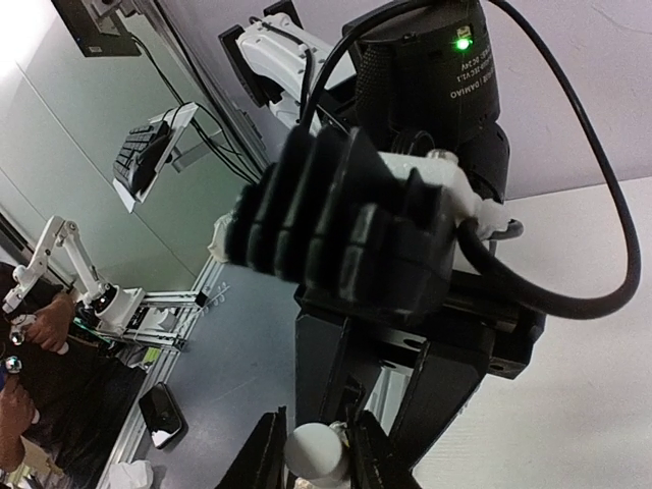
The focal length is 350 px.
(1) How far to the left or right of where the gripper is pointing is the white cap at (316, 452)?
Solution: Left: 3 millimetres.
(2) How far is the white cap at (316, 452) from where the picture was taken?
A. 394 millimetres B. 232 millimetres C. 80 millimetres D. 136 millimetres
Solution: C
